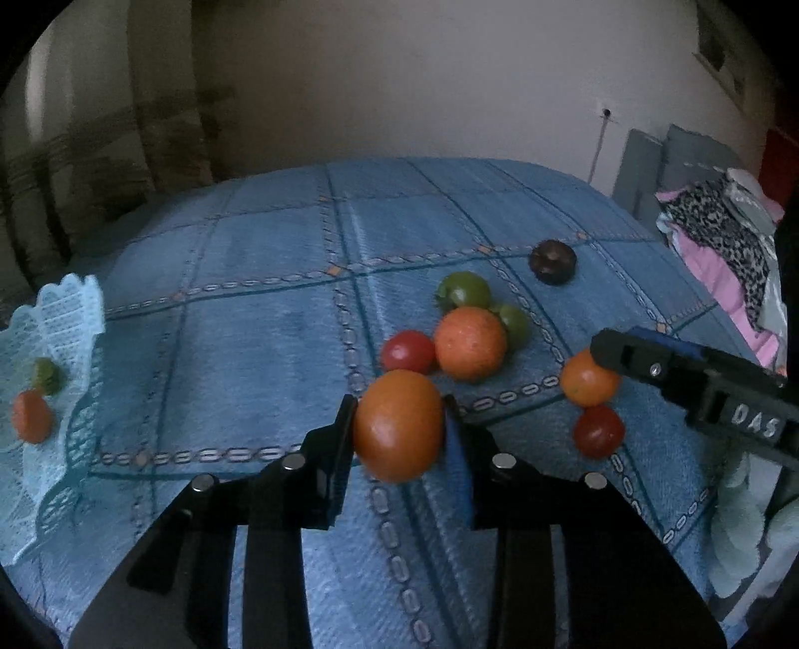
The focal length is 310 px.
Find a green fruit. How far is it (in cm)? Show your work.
Pixel: (459, 289)
Edge pixels: (436, 292), (489, 288)
Apparent span = √((489 − 436)² + (292 − 288)²) = 53 px
Real span ≈ 3.2 cm
Depth = focal length × real span ÷ apparent span = 310 × 3.2 ÷ 53 = 18.7 cm
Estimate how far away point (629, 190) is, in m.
1.10
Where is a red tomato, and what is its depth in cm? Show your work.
Pixel: (409, 350)
Edge pixels: (382, 348), (435, 353)
Apparent span = √((435 − 382)² + (353 − 348)²) = 53 px
Real span ≈ 2.7 cm
Depth = focal length × real span ÷ apparent span = 310 × 2.7 ÷ 53 = 15.8 cm
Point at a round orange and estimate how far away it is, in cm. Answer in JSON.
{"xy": [587, 384], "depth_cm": 13.4}
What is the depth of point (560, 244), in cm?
22.2
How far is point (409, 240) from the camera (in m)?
0.26
